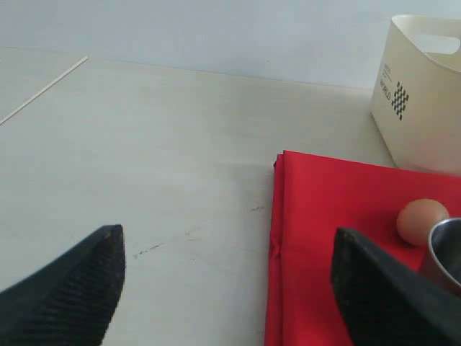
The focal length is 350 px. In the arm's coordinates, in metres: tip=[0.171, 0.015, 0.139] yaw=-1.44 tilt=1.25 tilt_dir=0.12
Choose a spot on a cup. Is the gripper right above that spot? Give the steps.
Cup: pixel (446, 246)
Going straight down, the gripper lands: below the picture
Error right in the picture ≈ 0.161 m
Error up in the picture ≈ 0.088 m
Picture right, in the arm's axes = (cos(yaw), sin(yaw)) = (cos(-1.44), sin(-1.44)) = (0.130, -0.991)
Picture up, in the arm's axes = (-sin(yaw), cos(yaw)) = (0.991, 0.130)
Move = error right × picture right + error up × picture up = 0.161 × (0.130, -0.991) + 0.088 × (0.991, 0.130) = (0.108, -0.148) m
New position = tip + move = (0.171, 0.015) + (0.108, -0.148) = (0.279, -0.133) m
Length of the move = √(0.108² + (-0.148)²) = 0.183 m
Lined up (within 0.02 m)? 0.183 ≥ 0.02, so no
